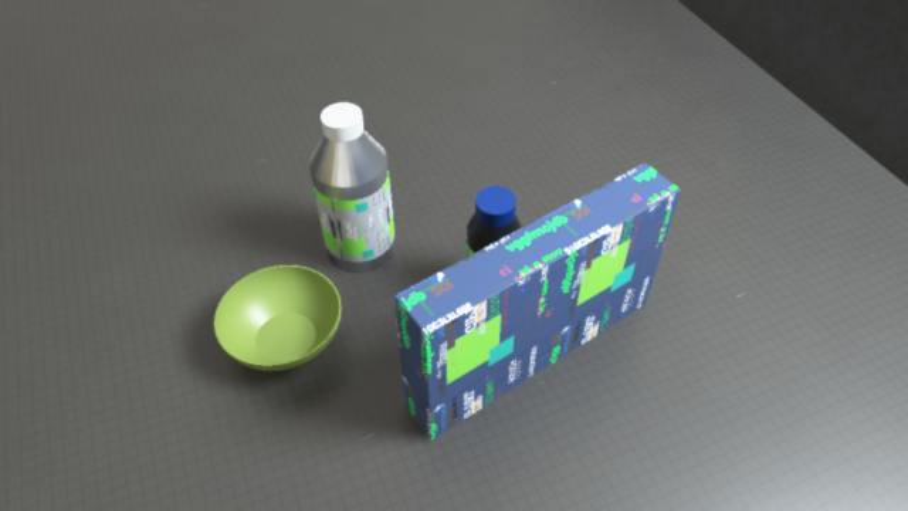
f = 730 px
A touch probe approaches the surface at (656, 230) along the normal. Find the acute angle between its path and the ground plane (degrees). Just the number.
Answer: 0
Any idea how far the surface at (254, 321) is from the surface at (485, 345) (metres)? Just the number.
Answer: 0.209
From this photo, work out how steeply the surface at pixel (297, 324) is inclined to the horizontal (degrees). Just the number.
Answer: 0
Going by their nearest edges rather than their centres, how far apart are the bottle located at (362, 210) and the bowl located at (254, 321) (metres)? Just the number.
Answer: 0.033
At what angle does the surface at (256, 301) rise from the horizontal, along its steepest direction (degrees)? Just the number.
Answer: 48
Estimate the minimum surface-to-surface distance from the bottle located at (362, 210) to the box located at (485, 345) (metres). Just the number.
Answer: 0.126
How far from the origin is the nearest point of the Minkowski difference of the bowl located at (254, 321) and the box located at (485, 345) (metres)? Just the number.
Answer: 0.067
